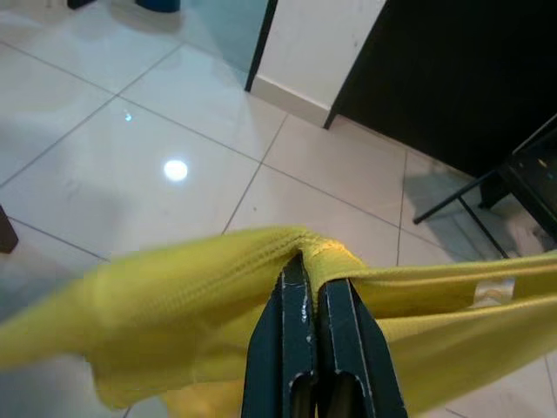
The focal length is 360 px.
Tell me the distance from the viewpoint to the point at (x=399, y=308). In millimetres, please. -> The point at (x=399, y=308) is at a depth of 101 mm.
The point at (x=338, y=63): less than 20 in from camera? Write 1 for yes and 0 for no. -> 0
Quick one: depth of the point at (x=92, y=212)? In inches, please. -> The range from the camera to the point at (x=92, y=212) is 33.7 in.
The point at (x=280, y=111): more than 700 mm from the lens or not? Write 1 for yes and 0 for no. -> 1
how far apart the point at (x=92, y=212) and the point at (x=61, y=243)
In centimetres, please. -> The point at (x=92, y=212) and the point at (x=61, y=243) sit about 10.0 cm from each other.
